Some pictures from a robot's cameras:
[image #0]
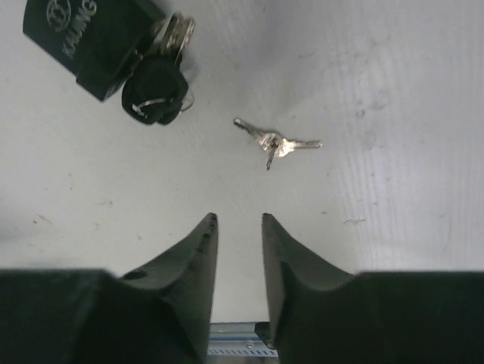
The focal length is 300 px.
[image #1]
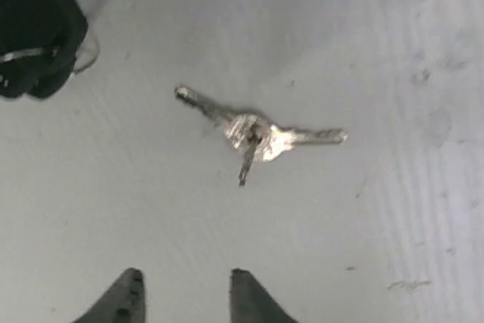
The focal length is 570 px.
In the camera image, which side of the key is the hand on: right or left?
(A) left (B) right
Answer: B
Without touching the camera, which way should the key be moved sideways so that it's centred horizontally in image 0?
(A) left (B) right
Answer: B
